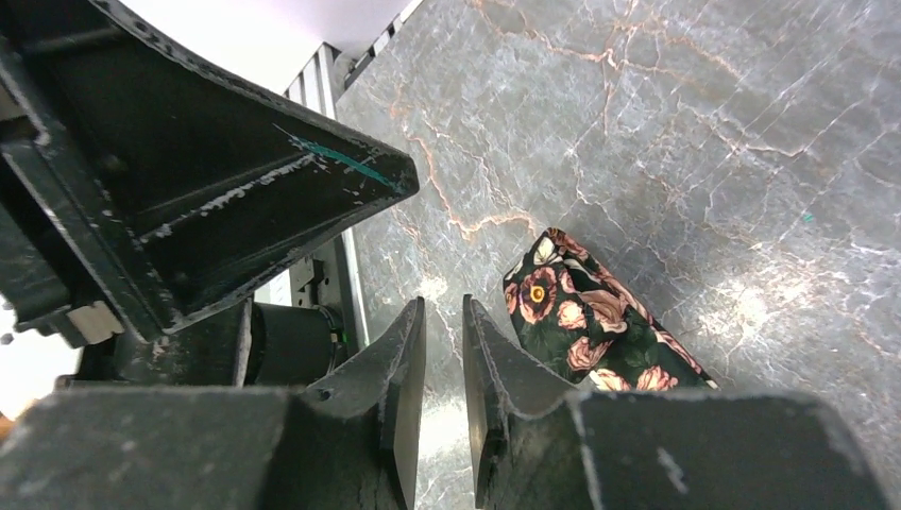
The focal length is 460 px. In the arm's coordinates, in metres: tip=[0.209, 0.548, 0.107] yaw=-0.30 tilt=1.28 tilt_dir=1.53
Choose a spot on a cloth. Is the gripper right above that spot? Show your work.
Cloth: at (590, 329)
Spot straight below the gripper: (538, 328)
Gap right in the picture ≈ 0.022 m
Gap up in the picture ≈ -0.003 m
Picture right, in the arm's axes = (cos(yaw), sin(yaw)) = (cos(-0.30), sin(-0.30)) = (0.955, -0.296)
Picture up, in the arm's axes = (-sin(yaw), cos(yaw)) = (0.296, 0.955)
Move = gap right * picture right + gap up * picture up = 0.022 * (0.955, -0.296) + (-0.003) * (0.296, 0.955) = (0.020, -0.009) m
New position = tip + move = (0.209, 0.548) + (0.020, -0.009) = (0.229, 0.539) m
Distance to move = sqrt(0.020^2 + (-0.009)^2) = 0.022 m
Lined up (within 0.02 m)? 0.022 >= 0.02, so no
